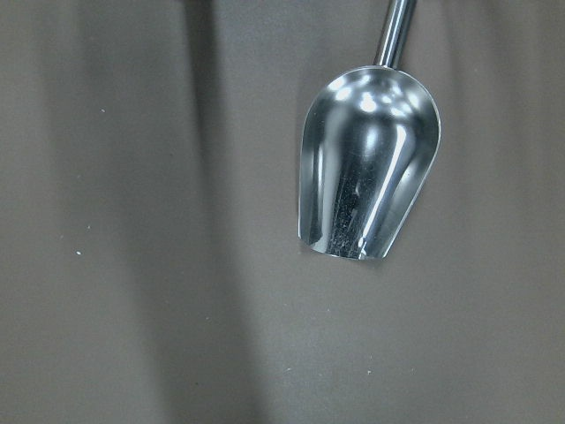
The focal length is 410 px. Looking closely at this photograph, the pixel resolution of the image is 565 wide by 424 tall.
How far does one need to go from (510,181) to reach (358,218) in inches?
5.10

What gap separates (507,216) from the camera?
13.00 inches

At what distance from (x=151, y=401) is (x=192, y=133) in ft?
0.751

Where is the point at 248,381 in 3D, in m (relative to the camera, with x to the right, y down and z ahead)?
(-0.030, 0.144, 0.345)

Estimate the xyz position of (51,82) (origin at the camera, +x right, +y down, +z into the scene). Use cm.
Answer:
(-18.6, -10.3, 32.6)

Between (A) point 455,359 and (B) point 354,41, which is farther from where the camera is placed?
(A) point 455,359

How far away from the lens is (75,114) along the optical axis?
0.328 meters

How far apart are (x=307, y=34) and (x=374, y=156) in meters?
0.112

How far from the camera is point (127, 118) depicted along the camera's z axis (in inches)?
12.92

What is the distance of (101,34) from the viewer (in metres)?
0.323

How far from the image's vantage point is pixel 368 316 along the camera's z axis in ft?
1.112

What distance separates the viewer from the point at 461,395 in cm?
34.4

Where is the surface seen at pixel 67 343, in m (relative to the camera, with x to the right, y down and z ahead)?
(-0.183, 0.112, 0.344)

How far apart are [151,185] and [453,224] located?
0.247m

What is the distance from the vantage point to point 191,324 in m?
0.342

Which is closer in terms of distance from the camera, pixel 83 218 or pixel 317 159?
pixel 317 159

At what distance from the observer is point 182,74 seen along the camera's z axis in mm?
324

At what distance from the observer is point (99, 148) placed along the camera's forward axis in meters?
0.330

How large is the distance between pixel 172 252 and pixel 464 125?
0.257 meters

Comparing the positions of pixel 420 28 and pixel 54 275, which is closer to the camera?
pixel 420 28
